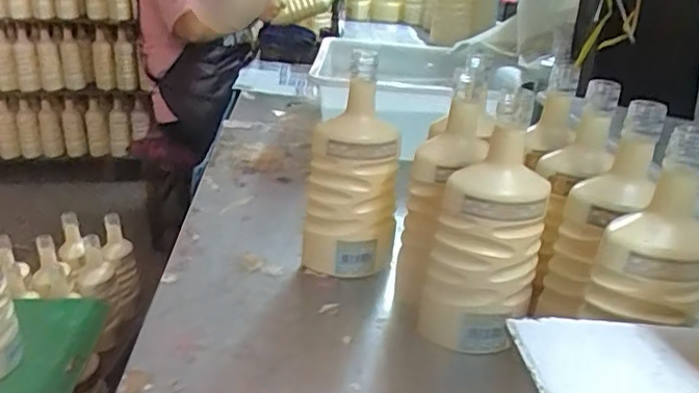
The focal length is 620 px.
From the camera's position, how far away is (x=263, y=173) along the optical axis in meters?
1.004

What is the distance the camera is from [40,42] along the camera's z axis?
78.81 inches

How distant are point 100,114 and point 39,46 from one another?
0.294 m

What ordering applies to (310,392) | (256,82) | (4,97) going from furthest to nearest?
(4,97) > (256,82) > (310,392)

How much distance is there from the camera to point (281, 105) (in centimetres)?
132.1

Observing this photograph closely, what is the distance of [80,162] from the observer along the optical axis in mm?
2220

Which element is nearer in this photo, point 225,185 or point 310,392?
point 310,392

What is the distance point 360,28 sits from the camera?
1410 millimetres

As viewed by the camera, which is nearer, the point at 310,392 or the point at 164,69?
the point at 310,392

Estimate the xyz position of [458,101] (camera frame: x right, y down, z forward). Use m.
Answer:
(0.109, -0.096, 0.619)

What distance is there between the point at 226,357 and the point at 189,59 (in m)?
1.093

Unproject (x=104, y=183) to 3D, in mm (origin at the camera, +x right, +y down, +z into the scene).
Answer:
(-832, -44, 2091)

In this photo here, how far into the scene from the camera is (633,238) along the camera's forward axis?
483 mm

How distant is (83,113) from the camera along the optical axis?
218.3cm

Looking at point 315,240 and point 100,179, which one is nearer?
point 315,240

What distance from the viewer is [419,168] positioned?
2.092 ft

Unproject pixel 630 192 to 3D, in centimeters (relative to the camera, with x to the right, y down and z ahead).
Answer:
(25.2, -0.3, 55.1)

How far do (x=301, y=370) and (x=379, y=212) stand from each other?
213 millimetres

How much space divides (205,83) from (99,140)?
31.03 inches

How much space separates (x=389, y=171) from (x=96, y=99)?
5.760ft

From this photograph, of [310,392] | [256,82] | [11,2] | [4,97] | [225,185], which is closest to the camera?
[310,392]

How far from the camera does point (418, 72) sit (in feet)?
4.183

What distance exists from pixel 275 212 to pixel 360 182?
0.237m
